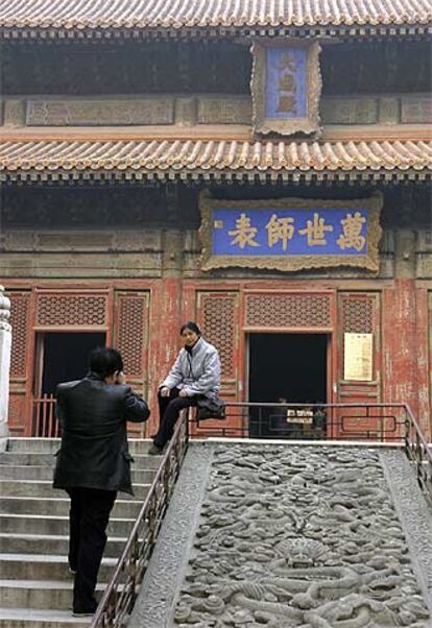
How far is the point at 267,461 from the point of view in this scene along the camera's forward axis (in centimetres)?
820

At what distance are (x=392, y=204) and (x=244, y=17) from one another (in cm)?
379

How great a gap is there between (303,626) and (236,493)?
2.09 meters

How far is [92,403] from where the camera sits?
5.48 m

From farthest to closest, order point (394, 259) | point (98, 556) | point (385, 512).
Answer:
point (394, 259) > point (385, 512) > point (98, 556)

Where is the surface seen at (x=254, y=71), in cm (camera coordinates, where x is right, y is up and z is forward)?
(59, 373, 1280)

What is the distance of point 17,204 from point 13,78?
8.66ft

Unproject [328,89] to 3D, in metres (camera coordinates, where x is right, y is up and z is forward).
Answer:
(1.77, 3.56, 13.18)

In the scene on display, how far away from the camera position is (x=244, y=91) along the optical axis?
43.4 feet

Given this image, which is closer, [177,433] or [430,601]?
[430,601]

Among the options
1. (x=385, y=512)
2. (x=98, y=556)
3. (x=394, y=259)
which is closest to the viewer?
(x=98, y=556)

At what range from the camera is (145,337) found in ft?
38.9

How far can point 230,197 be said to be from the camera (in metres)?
11.9

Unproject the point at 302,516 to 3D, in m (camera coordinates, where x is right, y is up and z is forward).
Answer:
(0.72, -1.70, 7.00)

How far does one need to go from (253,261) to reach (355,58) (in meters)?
3.80

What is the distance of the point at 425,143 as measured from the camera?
40.8 feet

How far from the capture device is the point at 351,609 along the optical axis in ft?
18.2

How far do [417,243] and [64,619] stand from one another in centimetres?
790

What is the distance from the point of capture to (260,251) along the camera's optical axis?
11.8 metres

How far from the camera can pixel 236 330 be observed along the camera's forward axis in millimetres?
11695

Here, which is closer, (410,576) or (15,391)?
(410,576)

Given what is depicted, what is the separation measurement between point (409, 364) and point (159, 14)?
7741 millimetres

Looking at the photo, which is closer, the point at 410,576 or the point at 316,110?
the point at 410,576
